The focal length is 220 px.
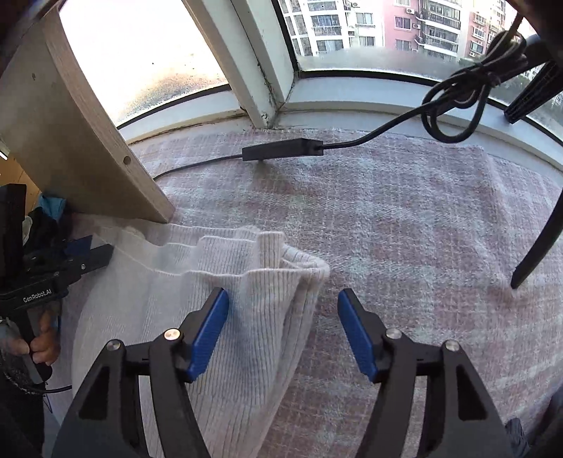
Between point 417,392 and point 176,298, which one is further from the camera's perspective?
point 176,298

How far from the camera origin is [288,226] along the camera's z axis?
0.502ft

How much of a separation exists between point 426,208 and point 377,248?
5.1cm

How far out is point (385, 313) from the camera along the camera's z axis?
117 mm

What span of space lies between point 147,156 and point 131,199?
0.115m

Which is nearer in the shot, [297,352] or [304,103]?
[297,352]

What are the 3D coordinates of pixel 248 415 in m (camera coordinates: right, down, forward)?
(-0.019, 0.108, 0.094)

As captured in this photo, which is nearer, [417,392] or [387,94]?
[417,392]

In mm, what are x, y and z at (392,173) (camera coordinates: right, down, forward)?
(86, -47, 146)

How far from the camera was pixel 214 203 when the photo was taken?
178 mm

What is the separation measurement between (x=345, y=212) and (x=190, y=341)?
0.407 feet

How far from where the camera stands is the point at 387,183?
0.145m

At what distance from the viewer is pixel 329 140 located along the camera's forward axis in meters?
0.169

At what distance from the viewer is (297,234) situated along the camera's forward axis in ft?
0.491

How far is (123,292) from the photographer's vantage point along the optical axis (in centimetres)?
15.8

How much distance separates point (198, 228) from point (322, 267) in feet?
0.348

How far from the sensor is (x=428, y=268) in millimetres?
119
